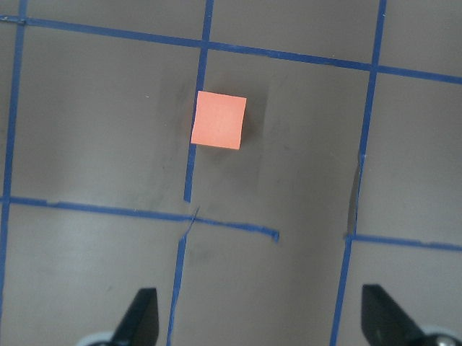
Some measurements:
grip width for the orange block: 5.7 cm
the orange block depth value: 40.4 cm
